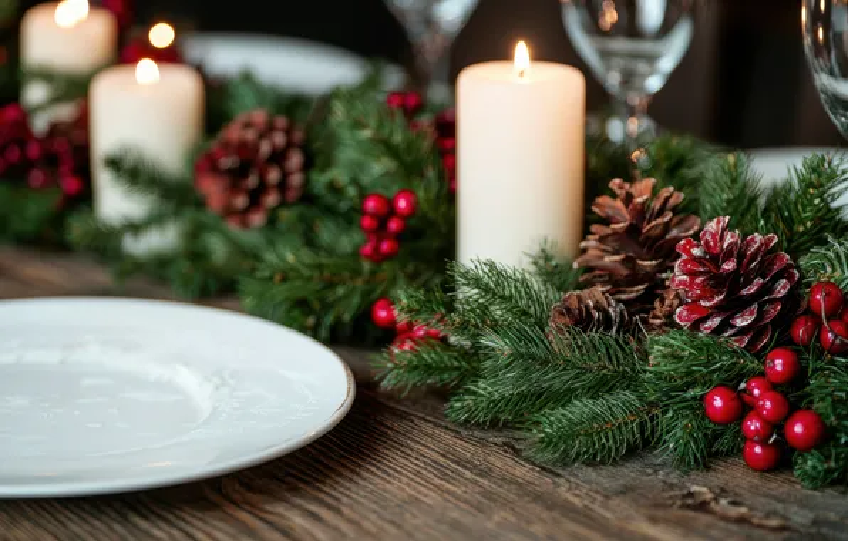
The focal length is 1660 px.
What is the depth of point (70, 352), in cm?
90.7
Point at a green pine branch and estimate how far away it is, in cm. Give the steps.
Pixel: (592, 429)
Edge pixels: (530, 442), (655, 415)
Span in pixels = √((655 - 530)² + (442 - 415)²) = 128 px
Actual span ≈ 6.1 cm
Distance from the camera = focal length × actual span / span in pixels = 1660 × 6.1 / 128 = 79.1 cm
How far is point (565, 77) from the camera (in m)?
0.868
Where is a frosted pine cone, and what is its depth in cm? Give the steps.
Pixel: (734, 285)
Edge pixels: (677, 247), (787, 319)
Span in pixels = √((787 - 677)² + (319 - 247)²) = 131 px
Actual span ≈ 6.2 cm
Distance from the camera = focal length × actual span / span in pixels = 1660 × 6.2 / 131 = 78.6 cm
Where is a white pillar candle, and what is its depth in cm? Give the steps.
Pixel: (520, 160)
Edge pixels: (514, 265), (525, 46)
Span in pixels = √((525 - 514)² + (265 - 46)²) = 219 px
Actual span ≈ 11.6 cm
Distance from the camera = focal length × actual span / span in pixels = 1660 × 11.6 / 219 = 87.9 cm
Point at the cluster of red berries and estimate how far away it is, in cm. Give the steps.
Pixel: (767, 412)
Edge pixels: (750, 379), (781, 453)
Span in pixels = √((781 - 750)² + (453 - 379)²) = 80 px
Actual span ≈ 3.7 cm
Distance from the camera = focal length × actual span / span in pixels = 1660 × 3.7 / 80 = 76.8 cm
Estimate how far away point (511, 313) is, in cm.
82.9
